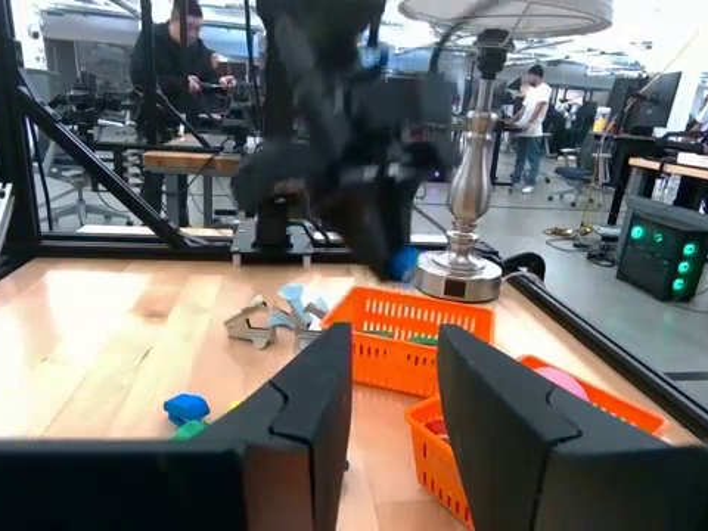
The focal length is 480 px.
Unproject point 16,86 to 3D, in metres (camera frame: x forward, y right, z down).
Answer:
(0.634, -0.449, -0.239)

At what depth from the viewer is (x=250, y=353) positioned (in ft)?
1.576

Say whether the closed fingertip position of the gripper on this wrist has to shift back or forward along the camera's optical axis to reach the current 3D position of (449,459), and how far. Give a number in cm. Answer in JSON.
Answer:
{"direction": "forward", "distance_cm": 18.4}

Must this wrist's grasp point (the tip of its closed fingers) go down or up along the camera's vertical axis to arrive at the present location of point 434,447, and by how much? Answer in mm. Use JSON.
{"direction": "down", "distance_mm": 96}

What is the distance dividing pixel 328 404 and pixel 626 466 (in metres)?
0.037

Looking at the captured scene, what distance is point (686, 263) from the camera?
297.2cm

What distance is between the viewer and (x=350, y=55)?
326mm

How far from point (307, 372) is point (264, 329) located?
439 mm

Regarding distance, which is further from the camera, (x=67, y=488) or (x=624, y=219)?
(x=624, y=219)

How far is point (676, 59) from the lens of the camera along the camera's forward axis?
146.72 inches

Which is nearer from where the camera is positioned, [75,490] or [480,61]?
[75,490]

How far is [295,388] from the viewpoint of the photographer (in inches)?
2.82

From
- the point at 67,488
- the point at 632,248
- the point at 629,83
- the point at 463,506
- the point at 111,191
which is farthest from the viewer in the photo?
the point at 629,83

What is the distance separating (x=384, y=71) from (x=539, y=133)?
445.5cm

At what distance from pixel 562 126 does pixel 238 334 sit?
15.082 feet

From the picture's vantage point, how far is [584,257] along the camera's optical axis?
377.7cm

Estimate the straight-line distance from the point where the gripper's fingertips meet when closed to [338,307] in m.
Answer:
0.374

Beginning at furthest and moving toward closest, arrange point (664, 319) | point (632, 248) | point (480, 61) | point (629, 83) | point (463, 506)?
point (629, 83), point (632, 248), point (664, 319), point (480, 61), point (463, 506)

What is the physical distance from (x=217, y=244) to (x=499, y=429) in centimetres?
70.8

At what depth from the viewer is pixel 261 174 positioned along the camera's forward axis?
30.6 centimetres

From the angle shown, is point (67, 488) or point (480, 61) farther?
point (480, 61)

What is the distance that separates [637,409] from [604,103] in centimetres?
463.0

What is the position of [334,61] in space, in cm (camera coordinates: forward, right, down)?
(32.1, -1.3, -13.7)

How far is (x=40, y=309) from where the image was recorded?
540 millimetres

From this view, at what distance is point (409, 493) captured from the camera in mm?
320

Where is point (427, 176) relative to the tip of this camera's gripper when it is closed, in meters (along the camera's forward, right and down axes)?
(0.240, 0.042, -0.083)

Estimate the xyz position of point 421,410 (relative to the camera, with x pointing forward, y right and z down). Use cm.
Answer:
(31.7, 4.4, 9.6)
